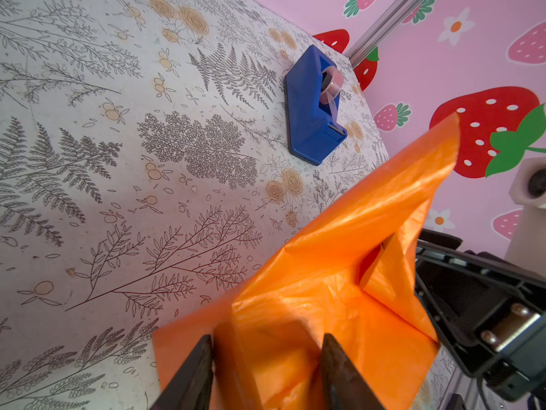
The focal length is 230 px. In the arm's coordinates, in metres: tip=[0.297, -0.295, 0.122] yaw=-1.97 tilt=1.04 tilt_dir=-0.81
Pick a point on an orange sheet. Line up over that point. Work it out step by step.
Orange sheet: pixel (305, 298)
Spot straight below the gripper: (265, 348)
Offset right in the image: about 0.011 m
Offset up in the image: about 0.018 m
Image right, in the arm's axes = (cos(yaw), sin(yaw)) = (cos(-1.97), sin(-1.97)) = (-0.389, -0.921)
Image up, in the arm's axes = (-sin(yaw), cos(yaw)) = (0.921, -0.389)
Move = offset right * image right + offset up * image up = 0.011 * (-0.389, -0.921) + 0.018 * (0.921, -0.389) = (0.012, -0.017) m
Target = tip + move = (0.297, -0.295) + (0.012, -0.017) = (0.309, -0.312) m
Distance to move = sqrt(0.012^2 + (-0.017)^2) = 0.021 m
Lined up before the move (within 0.02 m)? 0.021 >= 0.02, so no
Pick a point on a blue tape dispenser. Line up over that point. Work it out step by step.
Blue tape dispenser: pixel (314, 79)
Spot straight below the gripper: (265, 348)
Offset right in the image: about 0.121 m
Offset up in the image: about 0.310 m
Image right, in the arm's axes = (cos(yaw), sin(yaw)) = (cos(-1.97), sin(-1.97)) = (-0.389, -0.921)
Image up, in the arm's axes = (-sin(yaw), cos(yaw)) = (0.921, -0.389)
Move = offset right * image right + offset up * image up = 0.121 * (-0.389, -0.921) + 0.310 * (0.921, -0.389) = (0.238, -0.232) m
Target = tip + move = (0.297, -0.295) + (0.238, -0.232) = (0.535, -0.527) m
Distance to move = sqrt(0.238^2 + (-0.232)^2) = 0.332 m
Lined up before the move (within 0.02 m)? 0.332 >= 0.02, so no
